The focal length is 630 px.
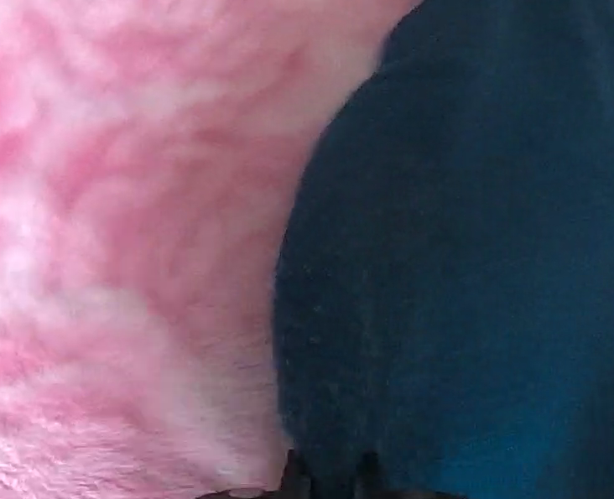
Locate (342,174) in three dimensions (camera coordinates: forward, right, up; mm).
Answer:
(219, 12, 27)

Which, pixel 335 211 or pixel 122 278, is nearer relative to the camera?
pixel 122 278

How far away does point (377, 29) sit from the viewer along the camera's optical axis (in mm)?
274

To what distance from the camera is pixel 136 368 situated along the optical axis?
157mm

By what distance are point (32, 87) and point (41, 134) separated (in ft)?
0.064

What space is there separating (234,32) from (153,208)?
90mm

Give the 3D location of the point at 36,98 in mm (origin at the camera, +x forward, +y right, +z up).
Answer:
(182, -86, 50)

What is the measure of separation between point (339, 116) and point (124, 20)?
89 millimetres

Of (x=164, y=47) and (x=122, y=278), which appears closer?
(x=122, y=278)

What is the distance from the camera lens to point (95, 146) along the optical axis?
184 mm

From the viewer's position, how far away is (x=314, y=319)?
180 millimetres

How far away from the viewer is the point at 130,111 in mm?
195

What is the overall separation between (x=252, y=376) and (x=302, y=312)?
24 millimetres

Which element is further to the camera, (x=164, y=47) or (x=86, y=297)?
(x=164, y=47)

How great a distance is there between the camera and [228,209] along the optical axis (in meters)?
0.194

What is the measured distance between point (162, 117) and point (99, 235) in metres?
0.049

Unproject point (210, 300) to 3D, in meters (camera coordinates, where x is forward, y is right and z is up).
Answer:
(0.176, -0.028, -0.014)

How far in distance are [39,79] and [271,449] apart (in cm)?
13.7

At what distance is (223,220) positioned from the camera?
0.191 meters

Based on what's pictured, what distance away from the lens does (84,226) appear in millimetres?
171

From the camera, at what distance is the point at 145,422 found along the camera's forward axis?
0.151 m
